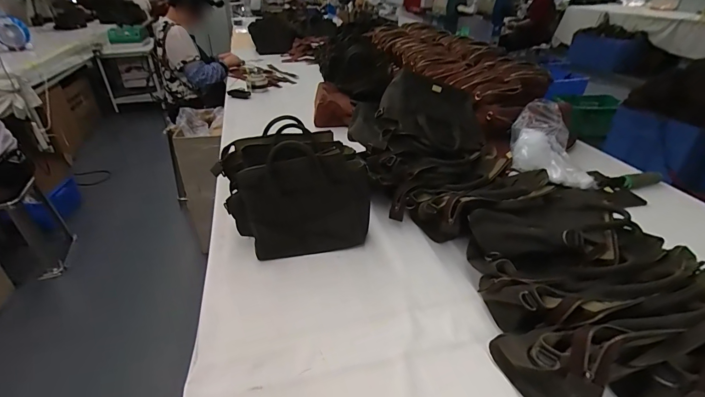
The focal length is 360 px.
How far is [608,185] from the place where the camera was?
3.279 ft

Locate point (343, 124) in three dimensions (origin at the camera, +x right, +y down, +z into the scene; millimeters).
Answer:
(-37, -284, 1372)

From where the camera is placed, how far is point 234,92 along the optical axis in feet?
5.678

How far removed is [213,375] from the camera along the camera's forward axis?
0.549 metres

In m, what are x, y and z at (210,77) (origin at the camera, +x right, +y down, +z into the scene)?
(-0.794, -0.671, 1.969)

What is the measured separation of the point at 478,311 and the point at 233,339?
1.406ft

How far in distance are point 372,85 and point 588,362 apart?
1343 mm

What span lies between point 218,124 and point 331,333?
4.758ft

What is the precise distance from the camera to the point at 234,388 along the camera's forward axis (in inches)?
21.01

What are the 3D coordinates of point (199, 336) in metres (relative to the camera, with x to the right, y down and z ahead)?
(-0.259, 0.233, 0.603)

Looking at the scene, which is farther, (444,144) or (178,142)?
(178,142)

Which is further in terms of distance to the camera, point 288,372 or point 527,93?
point 527,93

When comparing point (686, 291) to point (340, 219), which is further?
point (340, 219)

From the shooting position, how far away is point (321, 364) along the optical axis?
22.24 inches

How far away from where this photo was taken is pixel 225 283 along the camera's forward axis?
0.707 metres

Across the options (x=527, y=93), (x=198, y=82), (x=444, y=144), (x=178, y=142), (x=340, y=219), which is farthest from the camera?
(x=198, y=82)

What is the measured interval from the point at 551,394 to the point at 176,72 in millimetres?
2095

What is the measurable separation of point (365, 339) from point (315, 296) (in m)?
0.129

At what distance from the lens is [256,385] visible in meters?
0.536

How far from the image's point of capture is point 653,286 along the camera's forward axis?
1.562ft

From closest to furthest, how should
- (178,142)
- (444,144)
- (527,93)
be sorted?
1. (444,144)
2. (527,93)
3. (178,142)

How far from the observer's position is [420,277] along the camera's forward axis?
712 millimetres

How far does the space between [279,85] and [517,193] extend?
1531 millimetres
